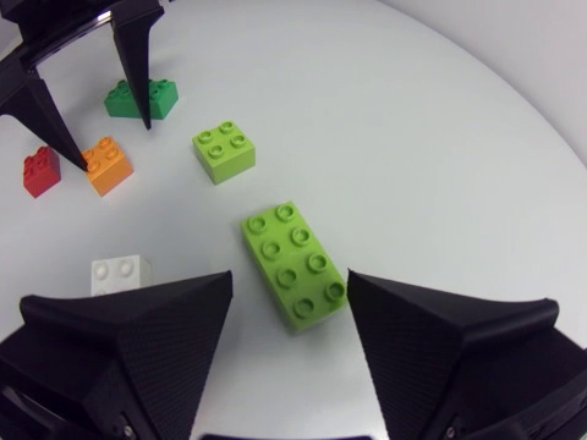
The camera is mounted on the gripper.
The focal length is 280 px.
Camera distance of the long light green brick at (x=295, y=265)? Give it in millimetres. Number only.
135
Is it pixel (x=225, y=44) or pixel (x=515, y=89) that's closer to the camera?
pixel (x=225, y=44)
How far does the long light green brick at (x=295, y=265) sit from pixel (x=225, y=44)? Give it in millimetres. Number only.
286
Of pixel (x=383, y=226) and pixel (x=333, y=279), which is a longer way from the camera?
pixel (x=383, y=226)
Need the farther of pixel (x=311, y=275) and pixel (x=241, y=243) from the camera.
pixel (x=241, y=243)
For this image, determine the depth of pixel (x=289, y=161). Give it in millimetres. Number only.
192
If I drew a straight line from pixel (x=241, y=243) to pixel (x=333, y=279), how long would it be? Give it in millimetres. Number only.
58
